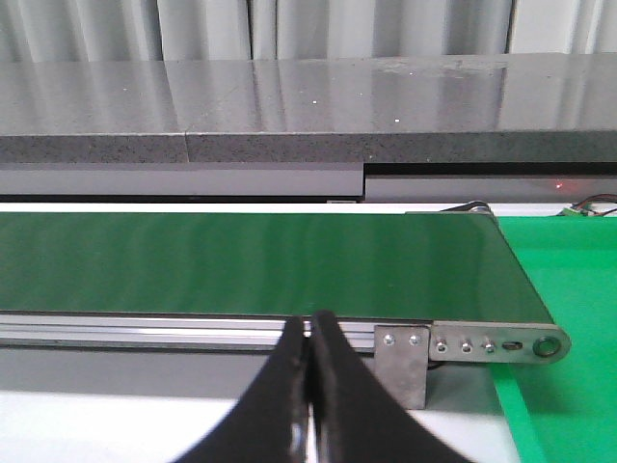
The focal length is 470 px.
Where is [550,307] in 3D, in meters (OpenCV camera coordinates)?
(0.209, 0.074, 0.408)

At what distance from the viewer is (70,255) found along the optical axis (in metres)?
0.378

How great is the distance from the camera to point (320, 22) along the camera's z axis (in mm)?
1153

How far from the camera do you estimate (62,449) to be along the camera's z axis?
0.990 feet

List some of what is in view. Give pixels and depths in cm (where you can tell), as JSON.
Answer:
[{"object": "green mat", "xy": [569, 280], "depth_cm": 44.3}, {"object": "green conveyor belt", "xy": [242, 261], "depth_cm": 36.2}, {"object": "grey speckled countertop", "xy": [290, 107]}]

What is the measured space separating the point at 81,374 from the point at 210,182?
0.314 m

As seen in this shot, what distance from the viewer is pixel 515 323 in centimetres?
28.6

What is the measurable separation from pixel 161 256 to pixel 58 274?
0.073 meters

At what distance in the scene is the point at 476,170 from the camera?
1.958ft

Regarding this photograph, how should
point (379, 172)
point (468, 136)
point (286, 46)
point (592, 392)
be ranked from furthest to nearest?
point (286, 46), point (379, 172), point (468, 136), point (592, 392)

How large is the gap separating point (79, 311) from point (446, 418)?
0.822ft

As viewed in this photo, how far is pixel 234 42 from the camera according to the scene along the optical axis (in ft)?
3.762

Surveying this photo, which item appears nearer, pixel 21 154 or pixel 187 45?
pixel 21 154

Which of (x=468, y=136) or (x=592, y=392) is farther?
(x=468, y=136)

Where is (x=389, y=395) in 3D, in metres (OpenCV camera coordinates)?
(0.014, 0.029, 0.078)

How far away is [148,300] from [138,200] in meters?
0.356

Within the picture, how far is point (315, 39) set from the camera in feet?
3.834

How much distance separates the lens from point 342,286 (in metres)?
0.328
